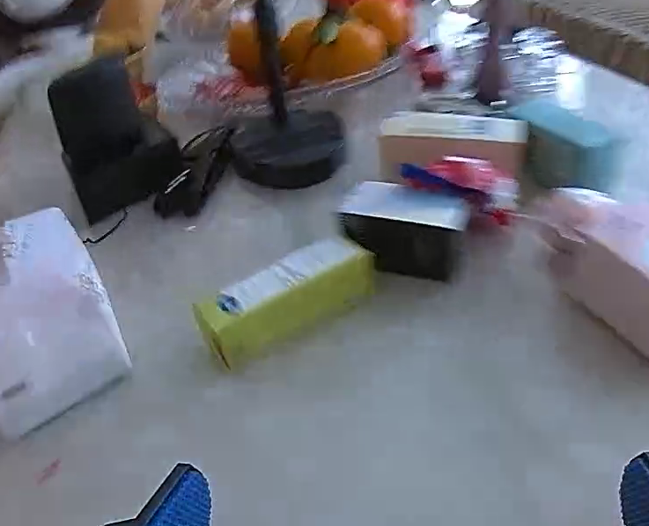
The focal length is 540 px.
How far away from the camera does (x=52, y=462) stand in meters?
0.245

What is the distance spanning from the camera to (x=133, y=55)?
487 mm

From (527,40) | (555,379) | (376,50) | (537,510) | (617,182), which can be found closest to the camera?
(537,510)

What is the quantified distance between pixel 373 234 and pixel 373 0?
0.354 meters

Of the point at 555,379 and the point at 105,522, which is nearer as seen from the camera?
the point at 105,522

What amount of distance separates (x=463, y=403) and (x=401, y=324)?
0.062 meters

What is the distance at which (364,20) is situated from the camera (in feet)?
1.746

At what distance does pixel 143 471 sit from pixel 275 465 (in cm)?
6.6

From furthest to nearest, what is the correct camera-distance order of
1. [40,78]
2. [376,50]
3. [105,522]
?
1. [40,78]
2. [376,50]
3. [105,522]

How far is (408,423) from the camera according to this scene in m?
0.236

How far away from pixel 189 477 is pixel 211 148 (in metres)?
0.398

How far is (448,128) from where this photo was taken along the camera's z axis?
36.7 cm

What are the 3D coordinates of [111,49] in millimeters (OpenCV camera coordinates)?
(-247, -243, 549)

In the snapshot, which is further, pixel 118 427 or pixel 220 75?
pixel 220 75

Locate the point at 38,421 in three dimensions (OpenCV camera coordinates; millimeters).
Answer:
(-158, 79, 255)

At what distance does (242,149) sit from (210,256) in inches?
4.86

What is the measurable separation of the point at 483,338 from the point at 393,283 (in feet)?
0.217

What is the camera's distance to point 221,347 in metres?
0.271

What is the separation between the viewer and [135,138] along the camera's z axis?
0.440 m

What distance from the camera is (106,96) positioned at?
0.405 metres

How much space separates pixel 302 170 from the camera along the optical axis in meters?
0.414

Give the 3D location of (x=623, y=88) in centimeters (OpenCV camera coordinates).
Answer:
(33.4, -21.3, 53.5)
